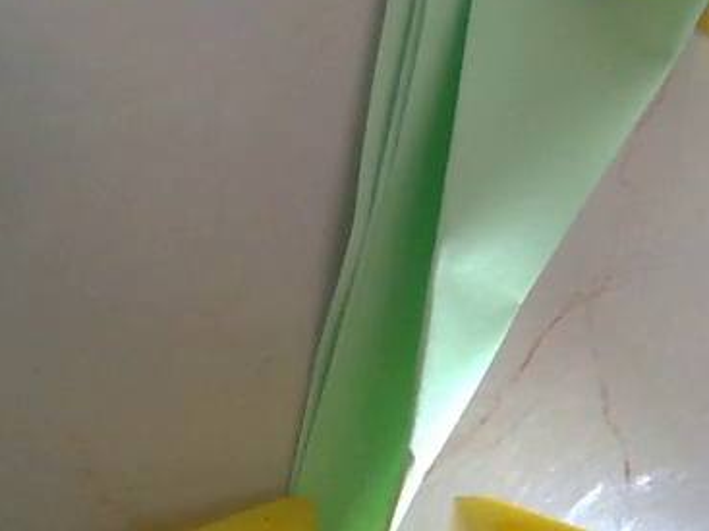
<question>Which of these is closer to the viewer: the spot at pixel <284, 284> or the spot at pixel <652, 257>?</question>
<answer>The spot at pixel <284, 284></answer>
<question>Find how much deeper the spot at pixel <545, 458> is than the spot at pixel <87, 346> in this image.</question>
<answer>3.9 centimeters</answer>
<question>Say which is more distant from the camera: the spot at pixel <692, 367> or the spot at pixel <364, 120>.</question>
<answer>The spot at pixel <692, 367></answer>
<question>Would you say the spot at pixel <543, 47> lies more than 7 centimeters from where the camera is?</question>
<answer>Yep</answer>
